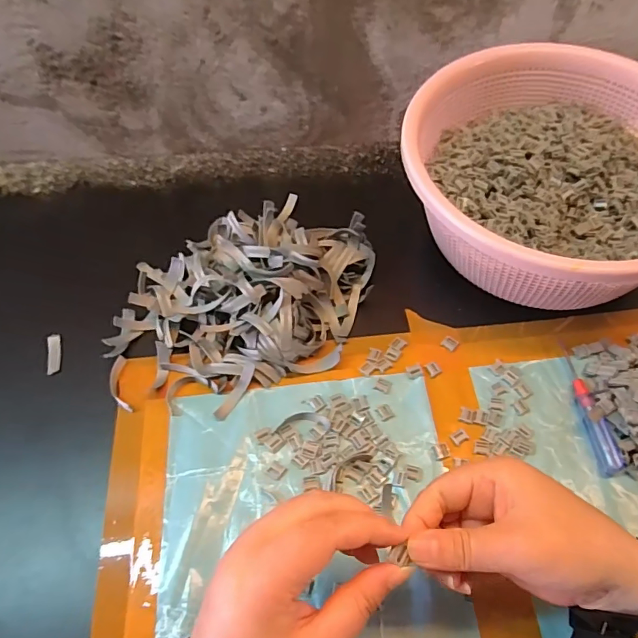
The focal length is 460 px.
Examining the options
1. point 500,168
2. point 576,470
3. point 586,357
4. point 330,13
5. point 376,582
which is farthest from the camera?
point 330,13

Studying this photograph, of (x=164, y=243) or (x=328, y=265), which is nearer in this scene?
(x=328, y=265)

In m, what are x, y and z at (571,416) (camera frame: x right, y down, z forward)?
(0.211, 0.081, 0.344)

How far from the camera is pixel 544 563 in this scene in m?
0.186

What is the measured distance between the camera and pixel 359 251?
436 millimetres

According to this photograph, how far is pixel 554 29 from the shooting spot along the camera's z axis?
18.65 inches

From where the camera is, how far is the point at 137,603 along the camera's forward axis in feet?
0.977

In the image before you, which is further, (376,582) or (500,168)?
(500,168)

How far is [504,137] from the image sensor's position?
1.471ft

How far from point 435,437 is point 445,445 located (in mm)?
11

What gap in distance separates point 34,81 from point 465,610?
59.0 cm

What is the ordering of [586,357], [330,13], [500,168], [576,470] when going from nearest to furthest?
[576,470], [586,357], [500,168], [330,13]

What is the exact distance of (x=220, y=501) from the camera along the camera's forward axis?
0.333 metres

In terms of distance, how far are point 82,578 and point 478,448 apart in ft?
0.982

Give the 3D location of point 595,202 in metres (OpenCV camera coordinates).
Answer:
(0.263, -0.106, 0.421)

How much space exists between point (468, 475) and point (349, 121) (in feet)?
1.422

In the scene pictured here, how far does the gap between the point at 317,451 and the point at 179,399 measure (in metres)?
0.123

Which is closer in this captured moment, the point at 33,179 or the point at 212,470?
the point at 212,470

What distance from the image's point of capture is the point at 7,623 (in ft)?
0.994

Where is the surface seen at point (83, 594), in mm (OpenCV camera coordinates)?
(-157, 190, 307)

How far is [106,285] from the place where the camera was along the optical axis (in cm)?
45.5

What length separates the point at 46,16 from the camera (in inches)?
18.81

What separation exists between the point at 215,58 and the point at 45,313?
27.9 centimetres
